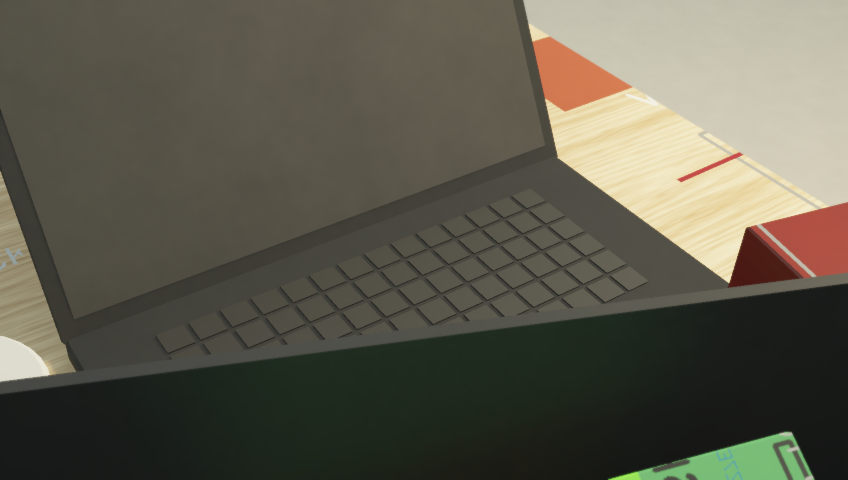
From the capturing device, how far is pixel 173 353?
53.7 cm

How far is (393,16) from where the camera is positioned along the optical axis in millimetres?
628

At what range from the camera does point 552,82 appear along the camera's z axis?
0.81 metres

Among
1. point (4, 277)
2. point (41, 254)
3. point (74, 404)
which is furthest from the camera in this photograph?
point (4, 277)

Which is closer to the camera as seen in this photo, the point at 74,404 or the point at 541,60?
the point at 74,404

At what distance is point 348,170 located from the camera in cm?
62.0

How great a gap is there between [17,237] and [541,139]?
1.142 feet

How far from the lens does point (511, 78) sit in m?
0.68

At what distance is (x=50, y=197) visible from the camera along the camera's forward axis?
0.53 m

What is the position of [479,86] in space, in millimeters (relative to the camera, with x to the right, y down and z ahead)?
(37, -101, 665)

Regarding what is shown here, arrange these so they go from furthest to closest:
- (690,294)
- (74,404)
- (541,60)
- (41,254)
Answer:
(541,60) > (41,254) > (690,294) > (74,404)

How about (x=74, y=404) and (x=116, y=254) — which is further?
(x=116, y=254)

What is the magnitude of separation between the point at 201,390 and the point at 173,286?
1.089ft

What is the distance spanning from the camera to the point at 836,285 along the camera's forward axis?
27.9 centimetres

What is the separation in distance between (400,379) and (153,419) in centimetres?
6.3

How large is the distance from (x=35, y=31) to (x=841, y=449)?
16.80 inches

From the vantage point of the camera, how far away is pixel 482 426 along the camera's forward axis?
28.2 centimetres

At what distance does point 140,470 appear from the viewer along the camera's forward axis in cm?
26.2

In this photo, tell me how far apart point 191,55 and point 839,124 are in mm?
2053

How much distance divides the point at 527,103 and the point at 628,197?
0.309 ft

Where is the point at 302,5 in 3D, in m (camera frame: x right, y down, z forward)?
(-0.072, -0.139, 0.596)

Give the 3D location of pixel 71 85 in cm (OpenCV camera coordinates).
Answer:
(-18.7, -8.2, 53.2)
